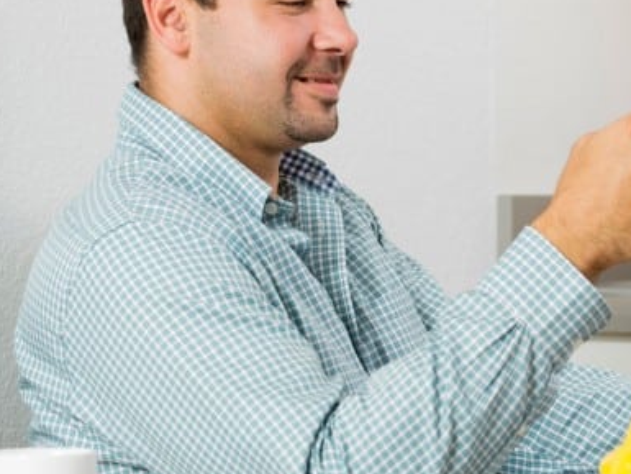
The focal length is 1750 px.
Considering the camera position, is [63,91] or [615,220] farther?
[63,91]

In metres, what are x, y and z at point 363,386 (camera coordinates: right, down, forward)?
(0.03, 0.09, 1.06)

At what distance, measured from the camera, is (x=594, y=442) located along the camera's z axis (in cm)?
149

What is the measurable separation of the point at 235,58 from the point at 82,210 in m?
0.18

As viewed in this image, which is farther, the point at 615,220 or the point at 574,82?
the point at 574,82

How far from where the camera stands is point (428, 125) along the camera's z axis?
2.01 m

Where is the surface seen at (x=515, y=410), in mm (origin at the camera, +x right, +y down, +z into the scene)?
(117, 102, 1029)

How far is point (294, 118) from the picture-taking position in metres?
1.31

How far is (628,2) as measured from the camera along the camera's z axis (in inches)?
93.4

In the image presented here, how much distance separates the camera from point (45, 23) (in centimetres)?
138

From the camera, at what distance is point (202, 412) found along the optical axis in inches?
41.4

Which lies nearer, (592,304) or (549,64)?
(592,304)

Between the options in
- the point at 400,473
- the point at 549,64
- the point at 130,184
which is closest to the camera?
the point at 400,473

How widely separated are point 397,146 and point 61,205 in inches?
23.8

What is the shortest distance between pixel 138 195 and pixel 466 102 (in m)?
0.97

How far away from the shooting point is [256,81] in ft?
4.27

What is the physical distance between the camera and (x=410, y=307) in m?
1.47

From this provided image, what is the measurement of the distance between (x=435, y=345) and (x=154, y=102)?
0.36 meters

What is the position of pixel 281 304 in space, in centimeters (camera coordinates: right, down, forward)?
(-2, 5, 120)

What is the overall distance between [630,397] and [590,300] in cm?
50

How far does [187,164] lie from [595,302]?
1.18 ft

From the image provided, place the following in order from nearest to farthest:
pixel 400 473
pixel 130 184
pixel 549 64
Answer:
pixel 400 473 < pixel 130 184 < pixel 549 64

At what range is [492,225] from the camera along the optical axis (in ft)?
7.07
